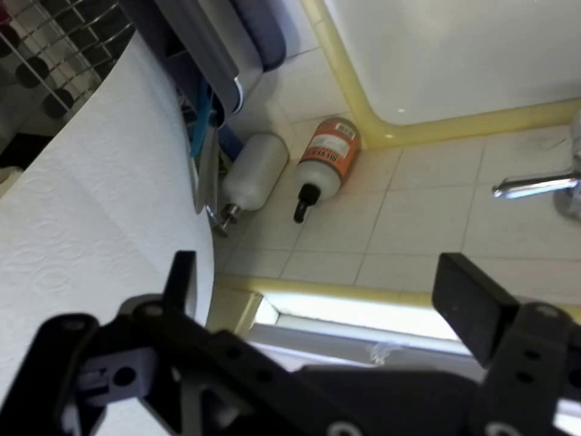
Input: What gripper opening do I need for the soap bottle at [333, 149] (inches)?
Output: 2.6 in
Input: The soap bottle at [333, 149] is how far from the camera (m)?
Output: 0.624 m
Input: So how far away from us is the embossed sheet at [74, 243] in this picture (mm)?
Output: 367 mm
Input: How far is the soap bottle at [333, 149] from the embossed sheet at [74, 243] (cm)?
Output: 39.3 cm
